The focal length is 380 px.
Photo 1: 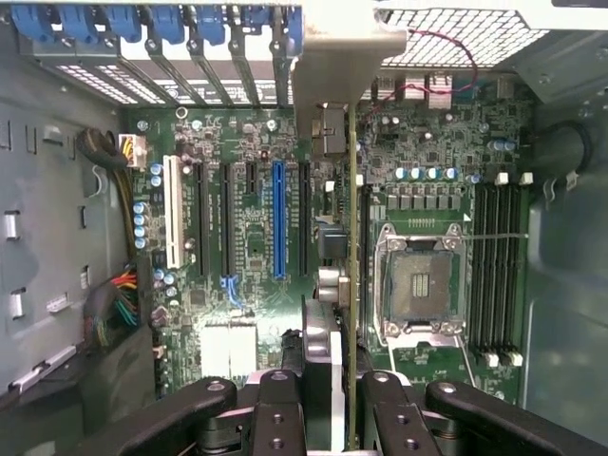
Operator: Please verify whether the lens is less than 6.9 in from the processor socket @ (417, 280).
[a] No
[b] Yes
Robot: [a]
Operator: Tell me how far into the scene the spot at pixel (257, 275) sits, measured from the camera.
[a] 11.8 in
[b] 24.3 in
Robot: [a]
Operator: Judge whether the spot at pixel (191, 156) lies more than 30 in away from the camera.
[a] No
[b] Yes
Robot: [a]
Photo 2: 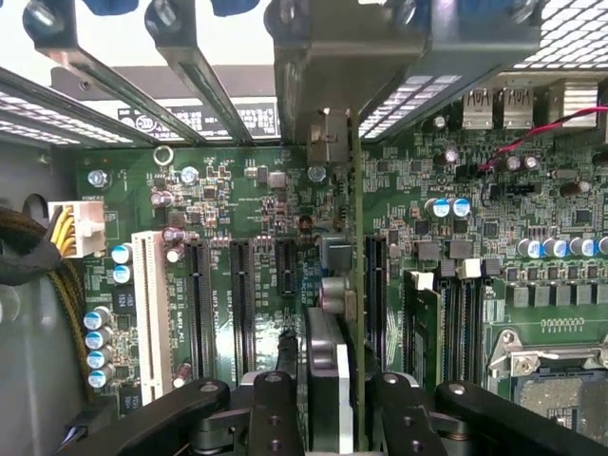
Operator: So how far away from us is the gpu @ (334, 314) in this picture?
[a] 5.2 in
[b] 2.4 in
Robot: [a]
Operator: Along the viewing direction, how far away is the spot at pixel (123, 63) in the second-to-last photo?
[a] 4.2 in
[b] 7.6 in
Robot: [b]
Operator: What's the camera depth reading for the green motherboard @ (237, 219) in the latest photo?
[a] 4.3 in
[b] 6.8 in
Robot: [b]
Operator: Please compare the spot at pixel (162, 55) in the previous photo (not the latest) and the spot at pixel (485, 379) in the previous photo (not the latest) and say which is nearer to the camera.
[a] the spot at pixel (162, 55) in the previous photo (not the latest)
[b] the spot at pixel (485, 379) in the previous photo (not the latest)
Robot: [a]
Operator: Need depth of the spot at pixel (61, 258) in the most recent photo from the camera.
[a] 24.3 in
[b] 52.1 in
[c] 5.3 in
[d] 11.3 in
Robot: [c]
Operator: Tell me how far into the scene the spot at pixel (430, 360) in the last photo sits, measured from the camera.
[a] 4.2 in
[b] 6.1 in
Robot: [b]
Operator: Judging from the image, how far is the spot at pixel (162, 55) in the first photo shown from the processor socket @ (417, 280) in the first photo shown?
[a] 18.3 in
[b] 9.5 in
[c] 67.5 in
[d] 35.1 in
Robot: [b]
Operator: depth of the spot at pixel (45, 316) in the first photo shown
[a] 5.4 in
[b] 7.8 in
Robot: [b]
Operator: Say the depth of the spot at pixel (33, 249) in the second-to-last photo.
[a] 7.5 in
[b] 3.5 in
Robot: [a]
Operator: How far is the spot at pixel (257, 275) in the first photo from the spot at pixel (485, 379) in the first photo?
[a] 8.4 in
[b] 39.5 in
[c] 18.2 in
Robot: [a]
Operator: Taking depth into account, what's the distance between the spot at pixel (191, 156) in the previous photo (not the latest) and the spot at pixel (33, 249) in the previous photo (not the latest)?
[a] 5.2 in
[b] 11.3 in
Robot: [a]
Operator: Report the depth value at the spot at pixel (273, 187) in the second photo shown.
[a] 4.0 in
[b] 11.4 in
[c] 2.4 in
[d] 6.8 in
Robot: [d]
